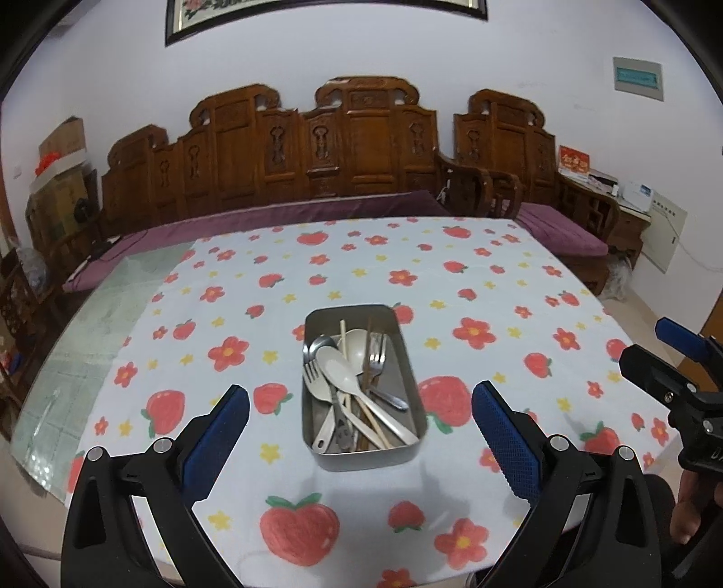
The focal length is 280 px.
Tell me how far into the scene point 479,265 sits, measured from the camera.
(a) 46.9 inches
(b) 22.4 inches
b
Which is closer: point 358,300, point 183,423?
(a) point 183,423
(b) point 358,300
a
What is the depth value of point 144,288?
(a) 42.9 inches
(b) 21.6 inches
b
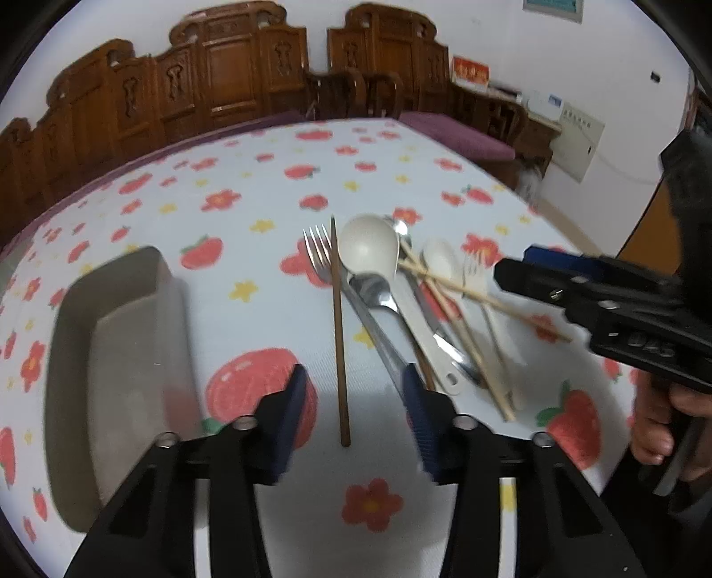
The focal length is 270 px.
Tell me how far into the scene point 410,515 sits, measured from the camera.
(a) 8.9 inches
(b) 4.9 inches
b
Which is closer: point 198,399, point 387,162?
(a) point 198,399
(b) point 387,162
a
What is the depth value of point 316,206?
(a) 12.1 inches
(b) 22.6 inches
a
